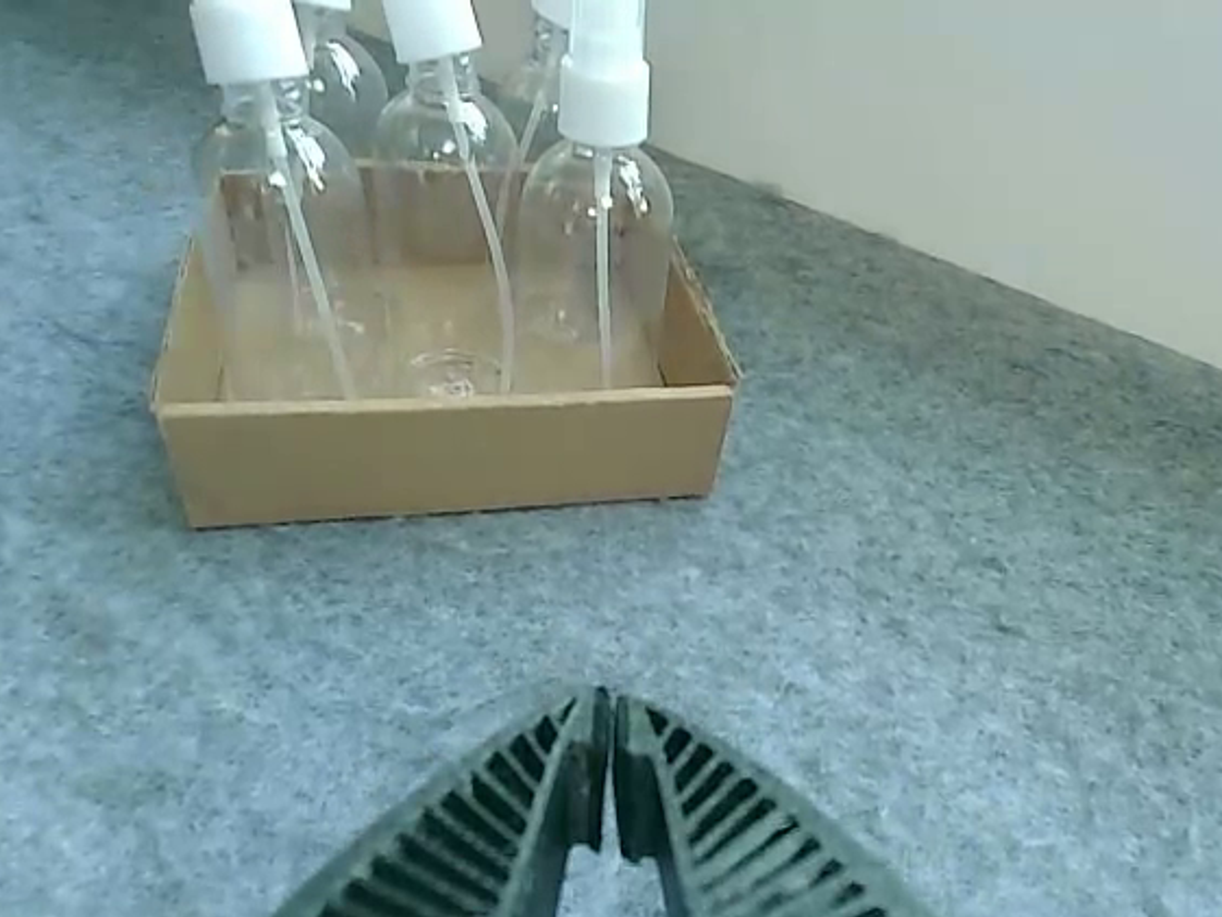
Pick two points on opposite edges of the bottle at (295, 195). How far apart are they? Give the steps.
Physical span ~ 4.0 cm
Endpoints: (206, 208), (361, 187)
Apparent span = sqrt((361 - 206)**2 + (208 - 187)**2) = 156 px
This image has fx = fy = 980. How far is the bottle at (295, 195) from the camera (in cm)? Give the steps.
Depth = focal length * physical span / apparent span = 980 * 4.0 / 156 = 25.1 cm
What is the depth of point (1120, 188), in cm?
40.5
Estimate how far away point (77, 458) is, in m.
0.288
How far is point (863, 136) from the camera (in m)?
0.454
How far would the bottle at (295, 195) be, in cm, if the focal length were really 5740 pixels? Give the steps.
Depth = focal length * physical span / apparent span = 5740 * 4.0 / 156 = 147.2 cm
